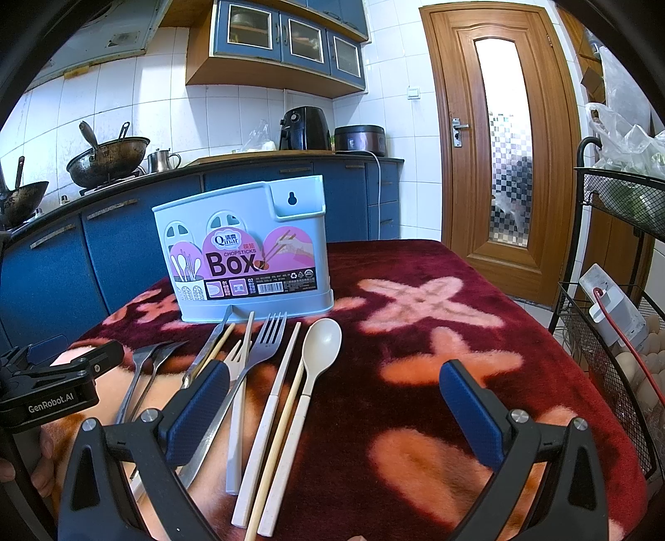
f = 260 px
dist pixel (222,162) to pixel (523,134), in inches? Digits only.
57.1

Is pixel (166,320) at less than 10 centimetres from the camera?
No.

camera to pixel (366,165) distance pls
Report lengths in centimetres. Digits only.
119.7

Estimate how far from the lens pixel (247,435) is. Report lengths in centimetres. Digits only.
12.6

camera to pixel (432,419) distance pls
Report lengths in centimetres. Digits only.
12.5

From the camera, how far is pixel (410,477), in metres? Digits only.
0.095

